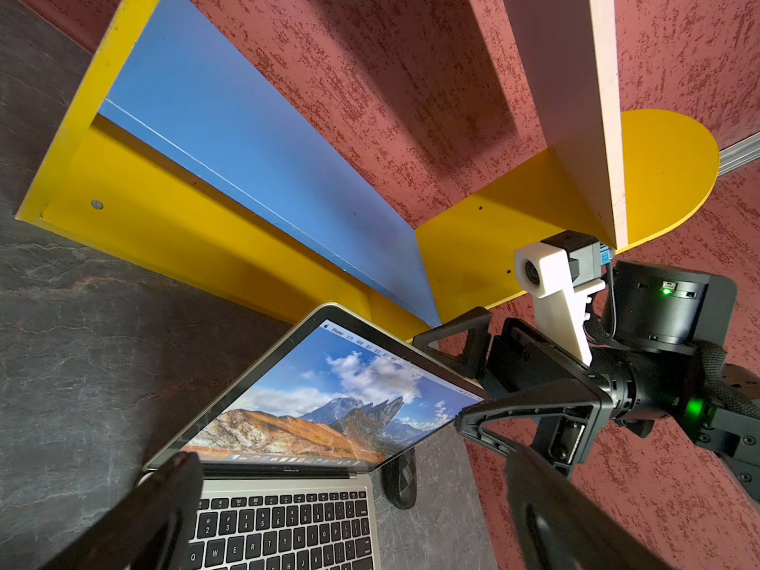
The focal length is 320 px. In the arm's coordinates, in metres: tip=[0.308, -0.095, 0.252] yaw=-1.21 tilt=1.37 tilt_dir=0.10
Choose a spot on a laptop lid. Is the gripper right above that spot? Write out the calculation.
Laptop lid: pixel (318, 395)
Going straight down, the gripper lands at: (55, 545)
Gap right in the picture ≈ 0.099 m
Gap up in the picture ≈ 0.094 m
Picture right, in the arm's axes = (cos(yaw), sin(yaw)) = (cos(-1.21), sin(-1.21)) = (0.353, -0.936)
Picture up, in the arm's axes = (-sin(yaw), cos(yaw)) = (0.936, 0.353)
Move = gap right × picture right + gap up × picture up = 0.099 × (0.353, -0.936) + 0.094 × (0.936, 0.353) = (0.123, -0.059) m
New position = tip + move = (0.308, -0.095) + (0.123, -0.059) = (0.431, -0.154) m
Length of the move = √(0.123² + (-0.059)²) = 0.136 m
Lined up (within 0.02 m)? 0.136 ≥ 0.02, so no
